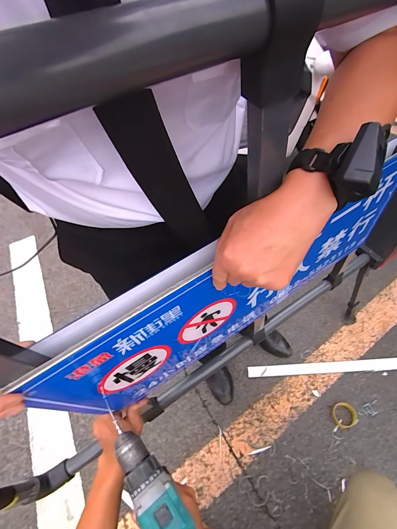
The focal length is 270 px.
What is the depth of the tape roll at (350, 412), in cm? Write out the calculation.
Opposite edges: (331, 415), (357, 415)
True size ≈ 10.2 cm
Size in the image = 357 - 331 = 26 px
Distance from the camera = focal length · true size / size in the image = 270 · 10.2 / 26 = 105.9 cm
